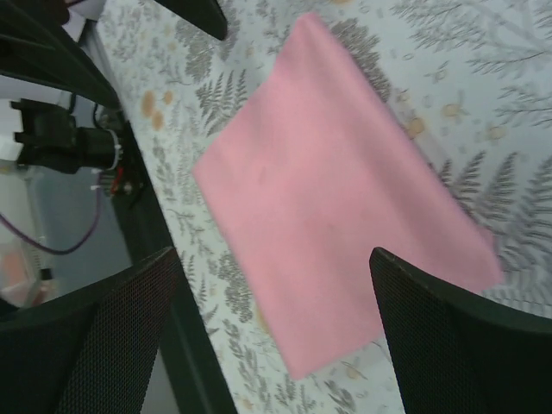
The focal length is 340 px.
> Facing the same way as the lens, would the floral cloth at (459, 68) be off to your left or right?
right
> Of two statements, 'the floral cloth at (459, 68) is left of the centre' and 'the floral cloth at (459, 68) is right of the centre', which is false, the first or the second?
the first
